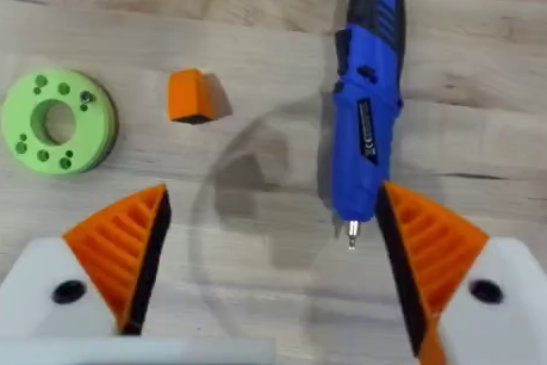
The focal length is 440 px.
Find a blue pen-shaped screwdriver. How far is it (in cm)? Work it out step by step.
Location: (368, 99)
Edge pixels: (334, 106), (400, 110)
Size in the image = sqrt((400 - 334)^2 + (110 - 106)^2) = 66 px
True size: about 5.0 cm
Depth = focal length * true size / size in the image = 440 * 5.0 / 66 = 33.3 cm
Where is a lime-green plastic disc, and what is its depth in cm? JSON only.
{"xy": [58, 121], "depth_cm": 37.4}
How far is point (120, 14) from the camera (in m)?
0.367
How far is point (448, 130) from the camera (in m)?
0.371
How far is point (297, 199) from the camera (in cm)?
37.8
